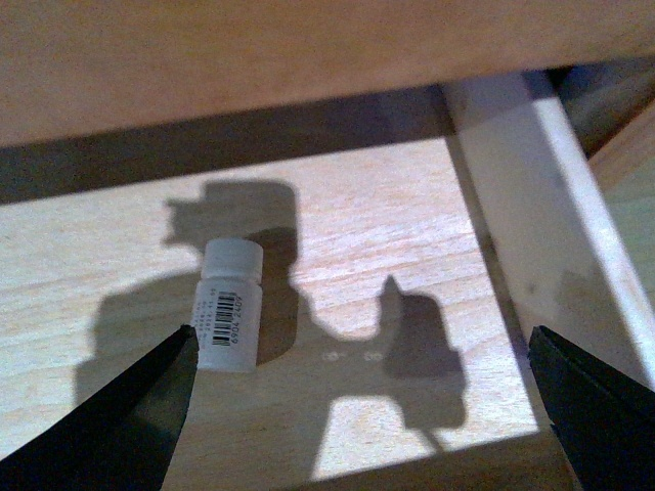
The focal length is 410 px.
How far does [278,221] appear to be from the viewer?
8.51 inches

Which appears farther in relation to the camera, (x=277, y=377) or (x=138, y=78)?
(x=277, y=377)

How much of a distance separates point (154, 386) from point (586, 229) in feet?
0.47

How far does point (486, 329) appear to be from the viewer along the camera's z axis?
19.7 centimetres

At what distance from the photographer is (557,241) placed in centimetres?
15.7

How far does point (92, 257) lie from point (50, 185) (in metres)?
0.05

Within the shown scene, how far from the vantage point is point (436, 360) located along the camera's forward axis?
192 mm

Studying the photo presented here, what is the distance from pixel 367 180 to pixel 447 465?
0.14 metres

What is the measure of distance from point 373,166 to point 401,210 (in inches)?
1.20

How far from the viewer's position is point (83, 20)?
7.2 centimetres

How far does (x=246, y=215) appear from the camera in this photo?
217 millimetres

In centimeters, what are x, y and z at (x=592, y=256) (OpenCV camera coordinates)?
(9.1, 0.2, 13.9)

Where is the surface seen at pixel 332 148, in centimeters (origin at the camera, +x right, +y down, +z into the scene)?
(0.2, -5.8, 23.1)

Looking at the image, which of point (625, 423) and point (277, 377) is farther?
point (277, 377)

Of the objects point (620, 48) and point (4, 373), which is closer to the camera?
point (620, 48)

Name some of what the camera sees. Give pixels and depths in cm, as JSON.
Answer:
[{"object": "bottle", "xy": [230, 308], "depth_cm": 17.2}]

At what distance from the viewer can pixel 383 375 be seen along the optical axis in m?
0.19

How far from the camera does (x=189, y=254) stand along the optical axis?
0.21m
